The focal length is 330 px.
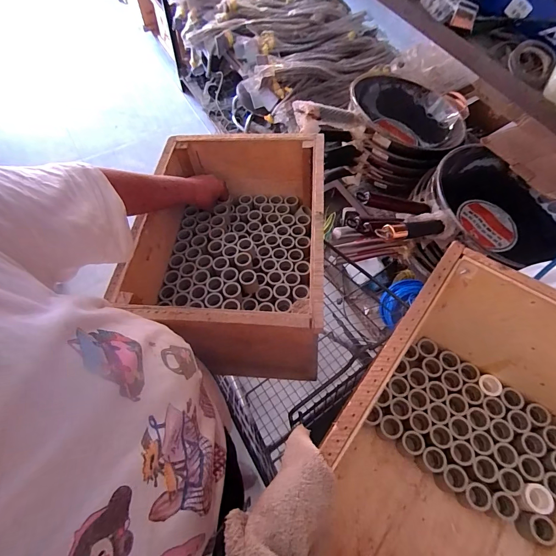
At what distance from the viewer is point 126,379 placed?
269 millimetres

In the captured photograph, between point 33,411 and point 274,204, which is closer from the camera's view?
point 33,411

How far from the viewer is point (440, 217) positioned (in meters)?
0.69

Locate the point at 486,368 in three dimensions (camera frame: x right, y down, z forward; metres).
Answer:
(0.332, 0.144, 0.528)

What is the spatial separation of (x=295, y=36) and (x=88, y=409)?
1.60 meters

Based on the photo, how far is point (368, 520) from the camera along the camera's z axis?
1.531 feet

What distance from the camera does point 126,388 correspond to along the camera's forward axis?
267 mm

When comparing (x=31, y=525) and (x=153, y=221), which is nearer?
(x=31, y=525)

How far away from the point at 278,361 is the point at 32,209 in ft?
1.40

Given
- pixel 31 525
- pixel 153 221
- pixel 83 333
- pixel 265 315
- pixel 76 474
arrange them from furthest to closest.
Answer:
pixel 153 221
pixel 265 315
pixel 83 333
pixel 76 474
pixel 31 525

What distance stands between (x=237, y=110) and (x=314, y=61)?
2.416 ft

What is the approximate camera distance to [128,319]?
0.36 meters

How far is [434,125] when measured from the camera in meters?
1.11

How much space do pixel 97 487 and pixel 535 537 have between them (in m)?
0.55

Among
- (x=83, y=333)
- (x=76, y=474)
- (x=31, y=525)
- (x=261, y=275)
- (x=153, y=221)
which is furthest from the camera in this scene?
(x=261, y=275)

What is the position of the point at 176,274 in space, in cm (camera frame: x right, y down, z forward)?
(-19.2, -0.6, 62.8)

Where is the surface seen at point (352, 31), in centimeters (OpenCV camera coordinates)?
(30.6, -101.4, 136.2)

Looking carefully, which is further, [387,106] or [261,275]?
[387,106]

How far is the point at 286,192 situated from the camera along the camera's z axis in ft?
2.52

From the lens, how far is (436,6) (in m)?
0.62

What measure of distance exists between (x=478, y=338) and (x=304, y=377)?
300mm

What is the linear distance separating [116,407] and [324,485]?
179 millimetres

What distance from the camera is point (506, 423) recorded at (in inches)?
19.47
